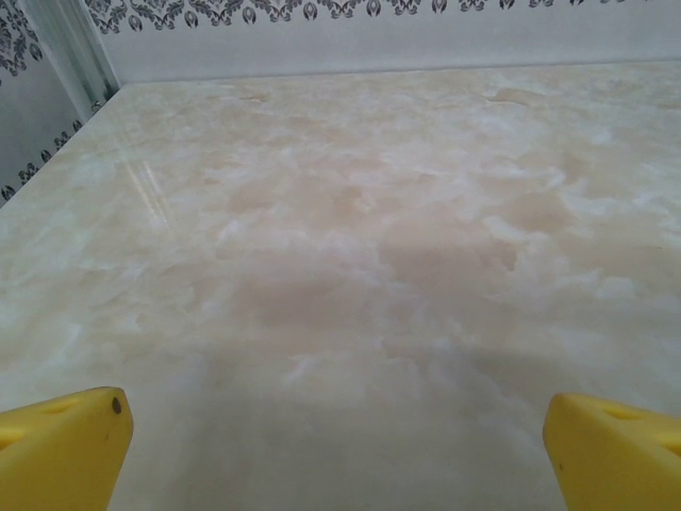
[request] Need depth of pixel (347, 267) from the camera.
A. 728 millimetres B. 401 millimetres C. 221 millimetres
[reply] C. 221 millimetres
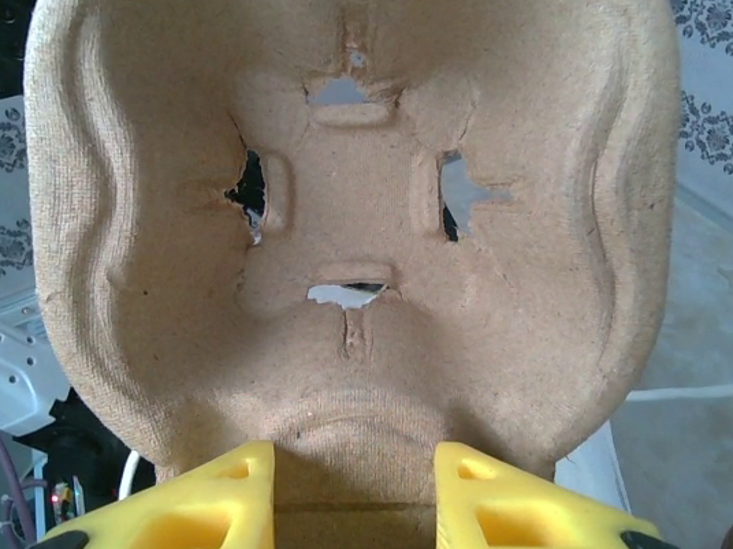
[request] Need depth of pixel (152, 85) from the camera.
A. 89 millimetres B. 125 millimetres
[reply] A. 89 millimetres
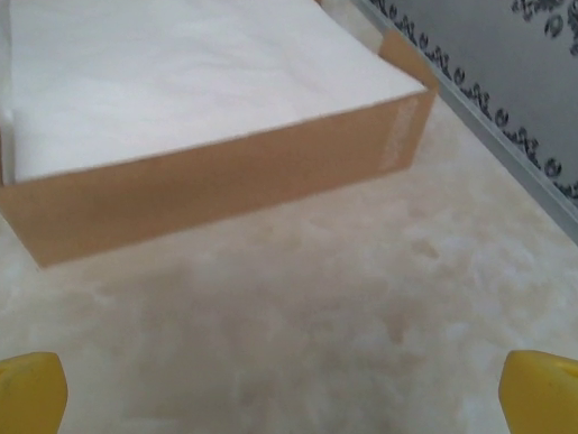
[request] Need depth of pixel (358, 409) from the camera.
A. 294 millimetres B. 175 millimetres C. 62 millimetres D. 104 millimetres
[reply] B. 175 millimetres
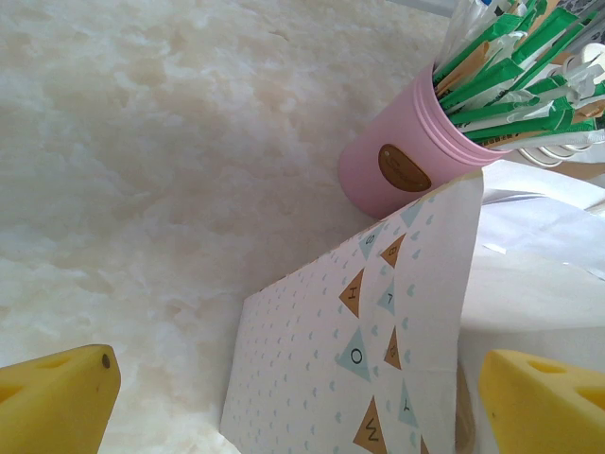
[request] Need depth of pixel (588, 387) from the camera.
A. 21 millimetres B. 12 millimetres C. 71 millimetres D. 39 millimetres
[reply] C. 71 millimetres
